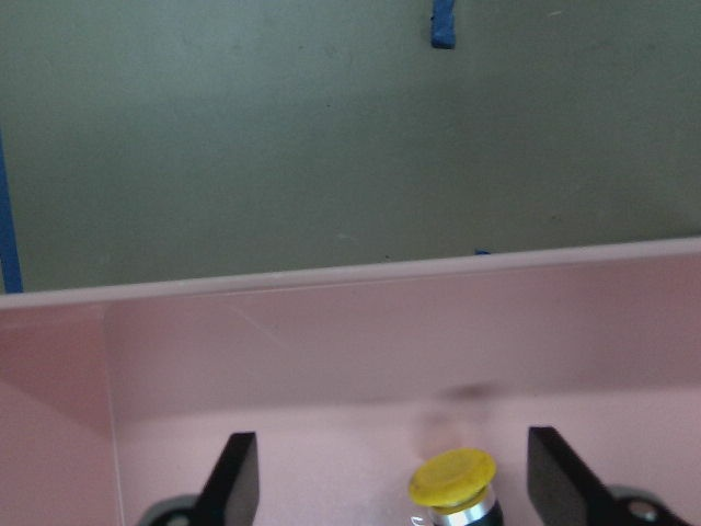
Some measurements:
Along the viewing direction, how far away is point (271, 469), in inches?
about 9.7 in
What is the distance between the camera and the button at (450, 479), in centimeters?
about 20.9 cm
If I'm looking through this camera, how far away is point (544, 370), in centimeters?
about 22.9 cm
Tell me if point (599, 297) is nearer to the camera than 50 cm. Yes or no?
yes
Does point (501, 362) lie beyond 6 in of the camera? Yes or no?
yes
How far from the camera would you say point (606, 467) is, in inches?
about 9.0 in
